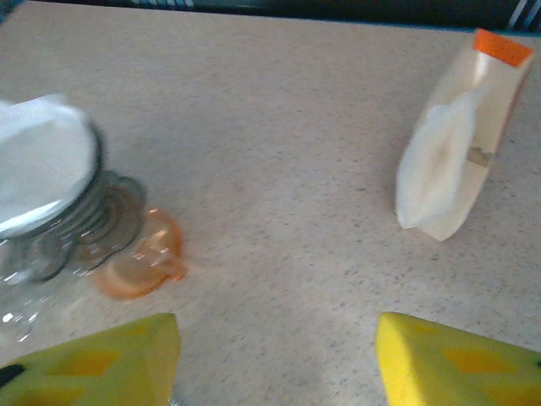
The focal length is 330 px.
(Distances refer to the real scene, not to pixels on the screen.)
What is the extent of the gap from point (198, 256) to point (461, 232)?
10.79 inches

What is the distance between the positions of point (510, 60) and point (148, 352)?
317 mm

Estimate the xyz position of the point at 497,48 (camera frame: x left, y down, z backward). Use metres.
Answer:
(-0.181, -0.126, -0.262)

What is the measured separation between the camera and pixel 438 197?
295 mm

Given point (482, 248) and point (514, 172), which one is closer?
point (482, 248)

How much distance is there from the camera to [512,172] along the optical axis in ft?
1.170

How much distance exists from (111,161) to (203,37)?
0.826 feet

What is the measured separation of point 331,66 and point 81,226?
1.245 feet

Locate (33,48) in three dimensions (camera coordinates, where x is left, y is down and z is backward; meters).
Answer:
(0.416, -0.275, -0.572)

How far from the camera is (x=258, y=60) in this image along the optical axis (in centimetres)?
48.6

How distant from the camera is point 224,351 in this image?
31.1 centimetres

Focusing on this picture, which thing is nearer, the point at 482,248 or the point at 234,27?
the point at 482,248

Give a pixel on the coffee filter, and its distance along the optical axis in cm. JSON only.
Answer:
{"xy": [435, 168], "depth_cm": 28.4}

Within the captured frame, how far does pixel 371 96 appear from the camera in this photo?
1.408 ft

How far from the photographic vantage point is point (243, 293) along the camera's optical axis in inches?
13.13

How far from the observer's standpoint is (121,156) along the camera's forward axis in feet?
1.429

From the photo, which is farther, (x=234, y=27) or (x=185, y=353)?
(x=234, y=27)

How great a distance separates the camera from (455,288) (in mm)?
311
